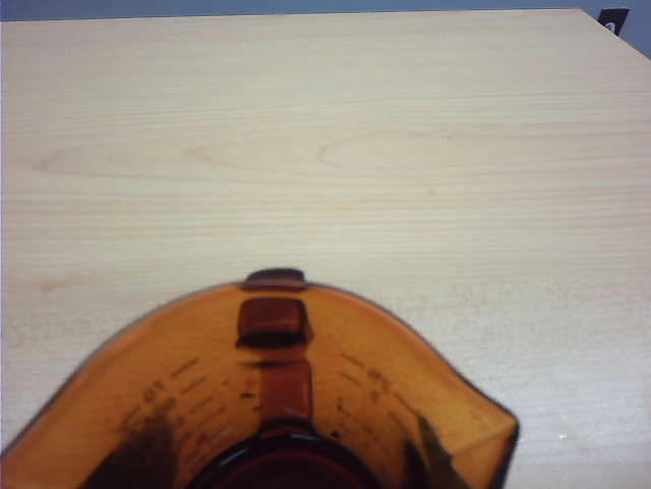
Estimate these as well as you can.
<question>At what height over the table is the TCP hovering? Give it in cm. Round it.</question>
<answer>3cm</answer>
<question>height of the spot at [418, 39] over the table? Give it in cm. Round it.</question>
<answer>0cm</answer>
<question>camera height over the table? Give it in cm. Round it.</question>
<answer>12cm</answer>
